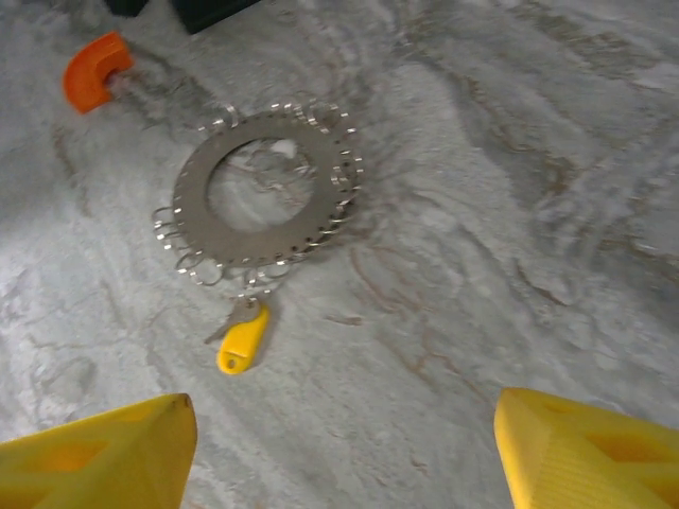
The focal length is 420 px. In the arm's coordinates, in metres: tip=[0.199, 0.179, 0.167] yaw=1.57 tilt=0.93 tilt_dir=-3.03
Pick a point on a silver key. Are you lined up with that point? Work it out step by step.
Silver key: at (246, 310)
Spot straight below the gripper: (388, 446)
Gap right in the picture ≈ -0.085 m
Gap up in the picture ≈ 0.081 m
Picture right, in the arm's axes = (cos(yaw), sin(yaw)) = (cos(1.57), sin(1.57)) = (0.001, 1.000)
Picture up, in the arm's axes = (-sin(yaw), cos(yaw)) = (-1.000, 0.001)
Move = gap right × picture right + gap up × picture up = -0.085 × (0.001, 1.000) + 0.081 × (-1.000, 0.001) = (-0.081, -0.085) m
Target = tip + move = (0.199, 0.179) + (-0.081, -0.085) = (0.118, 0.094) m
Distance to move = √((-0.081)² + (-0.085)²) = 0.117 m
Lined up (within 0.02 m)? 0.117 ≥ 0.02, so no
